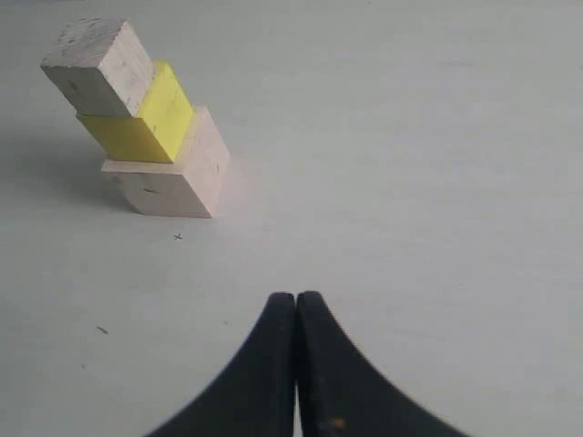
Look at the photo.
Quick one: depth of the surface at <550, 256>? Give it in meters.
From where the picture was taken, the surface at <550, 256> is about 0.363 m away.
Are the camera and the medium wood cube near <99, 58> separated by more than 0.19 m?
Yep.
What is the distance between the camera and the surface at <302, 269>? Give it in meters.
The distance from the camera to the surface at <302, 269> is 0.401 m.
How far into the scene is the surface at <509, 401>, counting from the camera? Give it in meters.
The range from the camera to the surface at <509, 401> is 0.317 m.
